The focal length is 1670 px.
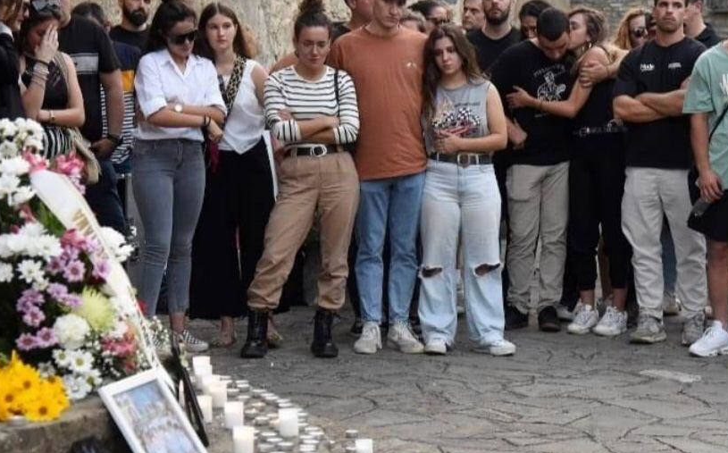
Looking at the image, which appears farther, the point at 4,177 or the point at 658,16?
the point at 658,16

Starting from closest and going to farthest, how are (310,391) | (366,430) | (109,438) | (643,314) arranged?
(109,438) → (366,430) → (310,391) → (643,314)

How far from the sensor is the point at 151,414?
4377mm

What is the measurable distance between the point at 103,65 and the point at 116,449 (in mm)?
3930

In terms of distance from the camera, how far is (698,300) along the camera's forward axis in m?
8.81

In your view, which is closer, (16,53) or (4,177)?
(4,177)

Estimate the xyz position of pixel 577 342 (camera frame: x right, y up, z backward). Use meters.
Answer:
(1.12, -0.61, -8.80)

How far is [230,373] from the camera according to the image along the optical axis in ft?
25.2

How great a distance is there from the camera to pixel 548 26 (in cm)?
891

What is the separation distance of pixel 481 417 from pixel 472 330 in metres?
1.64

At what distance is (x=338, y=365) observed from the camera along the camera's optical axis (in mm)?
8005

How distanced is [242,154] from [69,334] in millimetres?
4217

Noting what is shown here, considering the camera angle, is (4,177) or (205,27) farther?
(205,27)

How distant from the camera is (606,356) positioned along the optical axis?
8.41 meters

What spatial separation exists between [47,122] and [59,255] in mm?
2968

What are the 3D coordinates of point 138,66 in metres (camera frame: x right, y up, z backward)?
(-1.08, 0.77, -8.02)

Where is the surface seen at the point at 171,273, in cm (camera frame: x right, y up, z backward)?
(-94, -23, -812)

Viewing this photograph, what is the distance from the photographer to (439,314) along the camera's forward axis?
8493 millimetres

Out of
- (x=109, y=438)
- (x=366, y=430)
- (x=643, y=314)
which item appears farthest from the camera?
(x=643, y=314)

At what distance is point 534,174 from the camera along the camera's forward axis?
911 cm

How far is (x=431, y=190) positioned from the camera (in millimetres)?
8402

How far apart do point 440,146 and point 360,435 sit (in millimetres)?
2985

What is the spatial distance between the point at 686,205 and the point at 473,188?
46.1 inches
